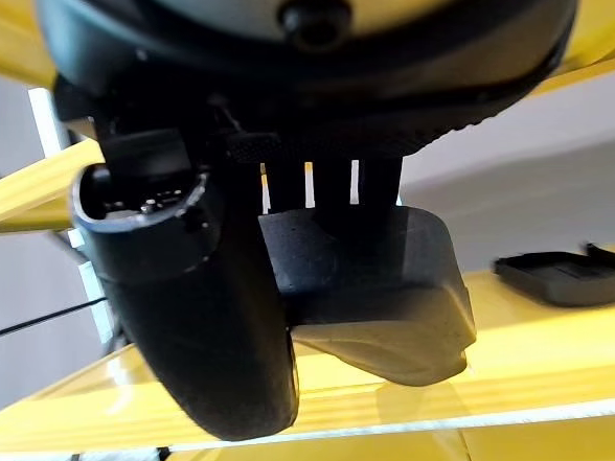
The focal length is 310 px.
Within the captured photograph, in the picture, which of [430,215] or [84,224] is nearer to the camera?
[84,224]

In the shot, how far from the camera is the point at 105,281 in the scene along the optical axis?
0.202ft

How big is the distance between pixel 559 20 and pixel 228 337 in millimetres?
79

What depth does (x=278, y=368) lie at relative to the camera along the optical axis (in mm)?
80

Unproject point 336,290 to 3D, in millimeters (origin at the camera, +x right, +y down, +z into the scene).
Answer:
(8, 16, 86)

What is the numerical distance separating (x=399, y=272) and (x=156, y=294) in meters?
0.06

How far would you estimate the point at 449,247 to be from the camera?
10.4 cm

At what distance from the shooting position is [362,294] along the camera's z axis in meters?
0.09

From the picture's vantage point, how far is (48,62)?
23.5 cm

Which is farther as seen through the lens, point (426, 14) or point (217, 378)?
point (217, 378)

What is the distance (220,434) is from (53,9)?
97mm

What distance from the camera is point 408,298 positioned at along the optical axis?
0.09 m

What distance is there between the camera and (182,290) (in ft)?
0.20

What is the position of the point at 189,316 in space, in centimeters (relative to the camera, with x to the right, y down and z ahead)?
(-2.5, 1.8, 6.4)

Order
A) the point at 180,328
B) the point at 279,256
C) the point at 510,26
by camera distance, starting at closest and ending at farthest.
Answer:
the point at 510,26, the point at 180,328, the point at 279,256

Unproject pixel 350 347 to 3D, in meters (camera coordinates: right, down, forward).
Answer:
(0.013, 0.036, 0.095)

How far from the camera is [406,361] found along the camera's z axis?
0.11m

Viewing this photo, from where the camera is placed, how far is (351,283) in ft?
0.29

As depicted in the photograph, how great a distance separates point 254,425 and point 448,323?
64 millimetres

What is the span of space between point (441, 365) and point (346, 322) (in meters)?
0.06

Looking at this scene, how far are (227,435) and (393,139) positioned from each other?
0.09 m

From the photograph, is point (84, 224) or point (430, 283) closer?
point (84, 224)

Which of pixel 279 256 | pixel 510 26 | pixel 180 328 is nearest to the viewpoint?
pixel 510 26
